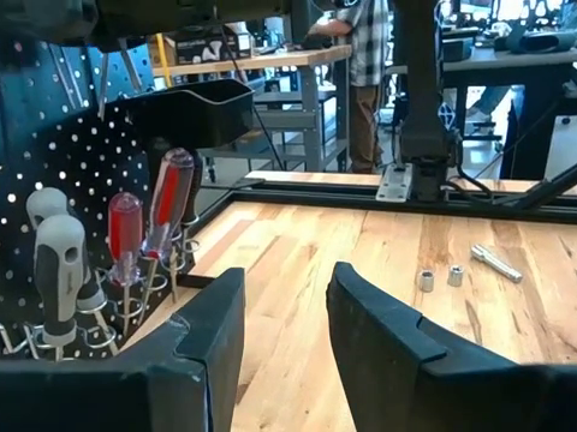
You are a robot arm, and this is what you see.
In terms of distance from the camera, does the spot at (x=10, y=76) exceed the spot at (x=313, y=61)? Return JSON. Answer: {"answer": false}
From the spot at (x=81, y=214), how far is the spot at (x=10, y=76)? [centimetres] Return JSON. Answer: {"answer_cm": 12.4}
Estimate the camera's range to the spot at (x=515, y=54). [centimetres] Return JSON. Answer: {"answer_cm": 108.8}
